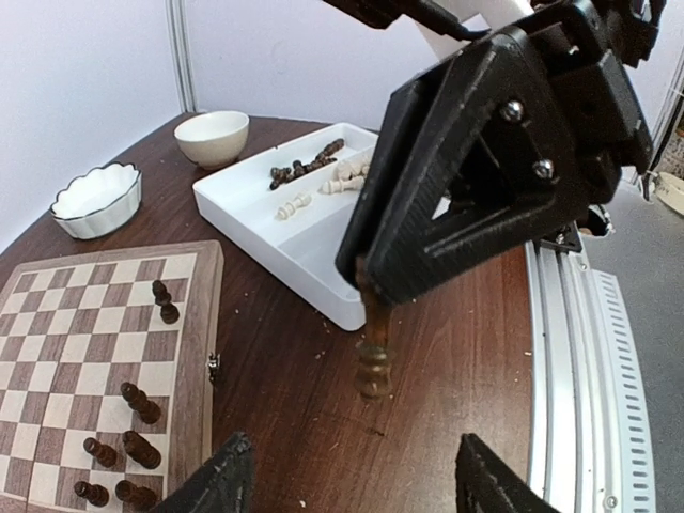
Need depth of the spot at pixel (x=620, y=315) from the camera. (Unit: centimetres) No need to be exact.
Approx. 32 centimetres.
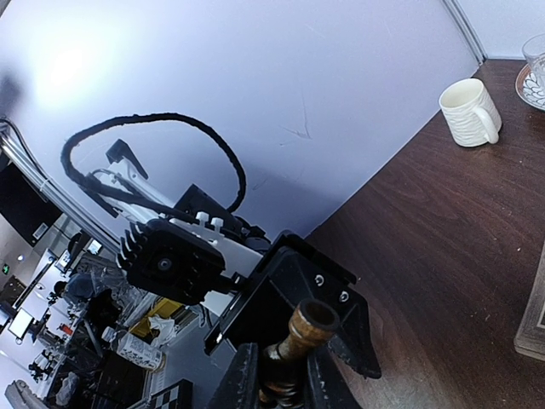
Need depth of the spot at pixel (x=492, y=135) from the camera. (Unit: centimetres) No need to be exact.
Approx. 35 centimetres.
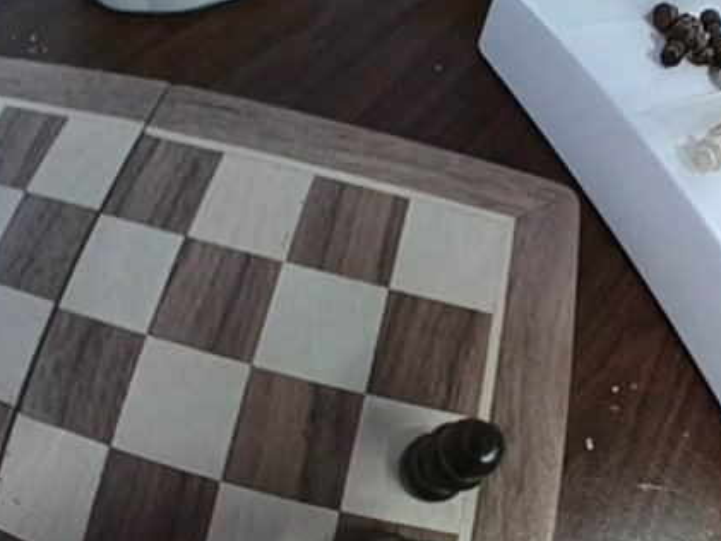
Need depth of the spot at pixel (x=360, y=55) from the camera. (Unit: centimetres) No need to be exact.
Approx. 23 centimetres.
